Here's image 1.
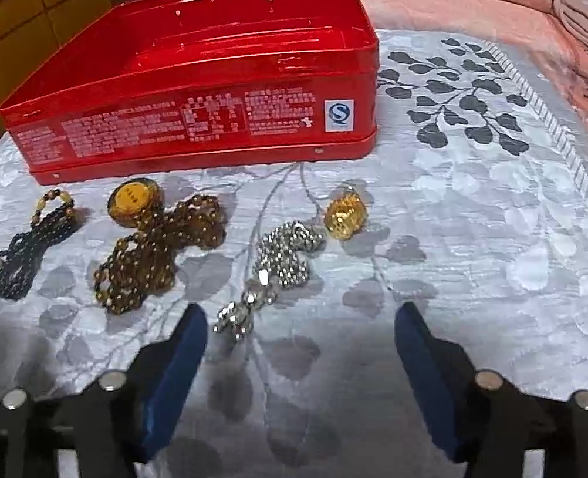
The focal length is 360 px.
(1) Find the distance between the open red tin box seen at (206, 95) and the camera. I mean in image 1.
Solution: Roughly 169mm
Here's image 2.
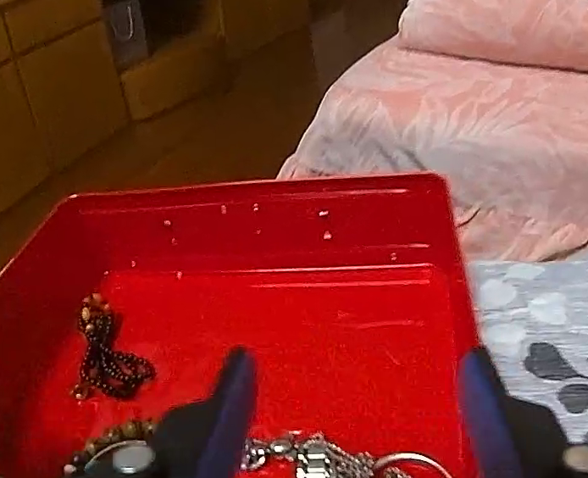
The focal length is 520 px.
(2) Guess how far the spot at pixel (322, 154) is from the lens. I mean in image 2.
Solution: Roughly 719mm
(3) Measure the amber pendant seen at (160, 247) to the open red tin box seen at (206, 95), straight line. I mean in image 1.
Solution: Roughly 80mm
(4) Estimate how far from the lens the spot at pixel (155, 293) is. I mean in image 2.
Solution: Roughly 340mm
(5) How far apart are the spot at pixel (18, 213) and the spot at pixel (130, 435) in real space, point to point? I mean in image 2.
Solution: Roughly 1485mm
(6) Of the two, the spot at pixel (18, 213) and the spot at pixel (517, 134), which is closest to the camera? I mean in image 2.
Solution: The spot at pixel (517, 134)
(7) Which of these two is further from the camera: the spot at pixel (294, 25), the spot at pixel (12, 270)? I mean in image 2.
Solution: The spot at pixel (294, 25)
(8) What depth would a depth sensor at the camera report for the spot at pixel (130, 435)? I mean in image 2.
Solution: Roughly 236mm
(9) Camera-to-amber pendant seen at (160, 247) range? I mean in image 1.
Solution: Roughly 165mm
